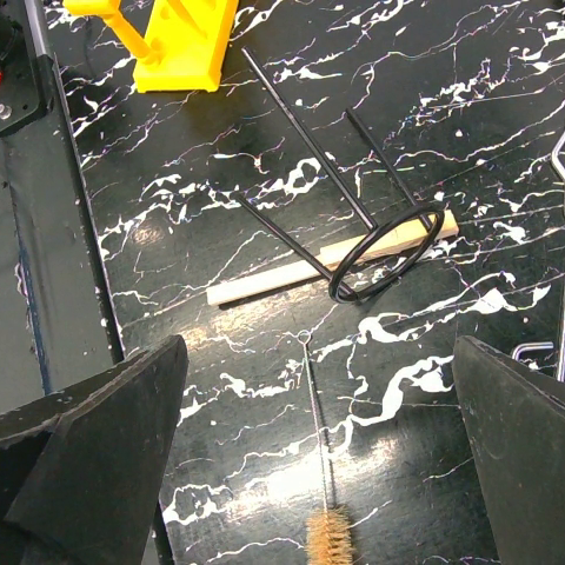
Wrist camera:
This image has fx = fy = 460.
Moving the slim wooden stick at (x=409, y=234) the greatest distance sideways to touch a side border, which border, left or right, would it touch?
left
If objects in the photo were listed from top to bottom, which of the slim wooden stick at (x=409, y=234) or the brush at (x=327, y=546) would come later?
the brush
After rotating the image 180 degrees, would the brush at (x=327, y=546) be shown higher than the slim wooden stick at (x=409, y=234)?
yes
